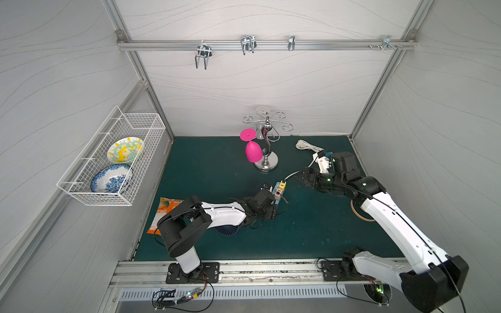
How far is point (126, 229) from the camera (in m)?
0.822
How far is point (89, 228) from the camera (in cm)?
65.1
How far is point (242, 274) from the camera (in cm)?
76.0
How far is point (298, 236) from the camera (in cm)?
84.2
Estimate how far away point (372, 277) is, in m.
0.585
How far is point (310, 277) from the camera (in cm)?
74.3
